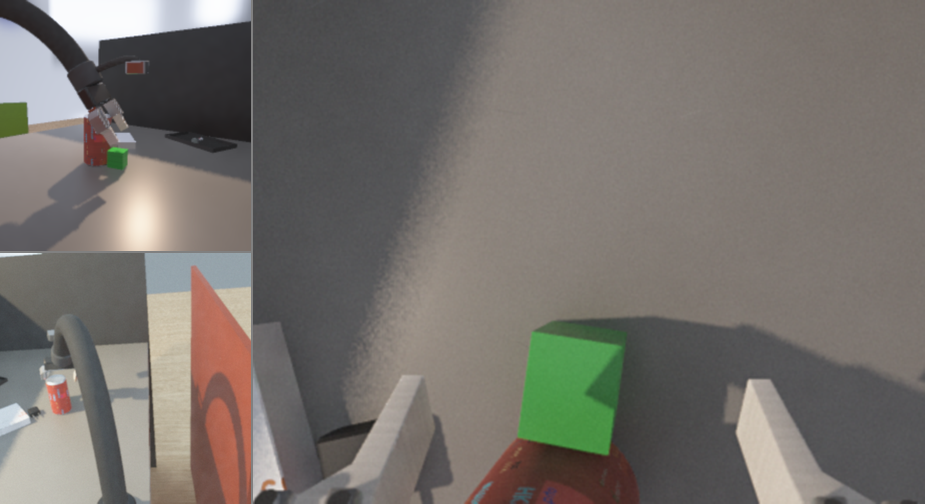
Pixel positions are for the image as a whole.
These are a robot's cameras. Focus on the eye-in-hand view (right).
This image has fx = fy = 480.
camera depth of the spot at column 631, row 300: 21 cm
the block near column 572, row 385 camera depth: 18 cm
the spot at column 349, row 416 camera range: 23 cm
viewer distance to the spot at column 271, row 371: 22 cm
